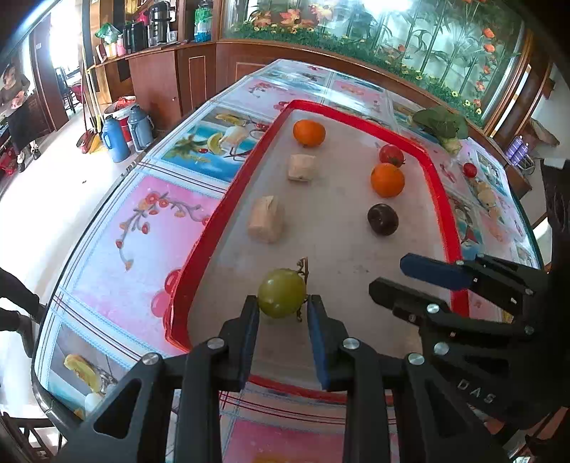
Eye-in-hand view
Which direction must the dark plum-like fruit at pixel (383,217) be moved, horizontally, to be centred in the photograph? left
In the wrist camera image, does the red fruit at pixel (390,153) need to be moved right or left to be at the green grape? left
For grasp planning: is the width of the green grape less than 5 cm? (yes/no) yes
In the wrist camera's frame, what's the left/right, up/down and forward/back translation from the red-rimmed tray at pixel (198,259) to the green grape at pixel (281,293)? Report lengths in cm. right 4.9 cm, down 1.6 cm, back 1.5 cm
to bring the red fruit at pixel (390,153) to the red-rimmed tray at pixel (198,259), closer to camera or farther from camera? closer
In the image, going from the red fruit at pixel (390,153) to the red-rimmed tray at pixel (198,259), is the direction up or down? down
Suppose the dark plum-like fruit at pixel (383,217) doesn't move. Would the green grape have to travel farther from the camera or closer to the camera to reach it? farther
Down or up in the picture: which way must the dark plum-like fruit at pixel (383,217) go to end up at the green grape? down
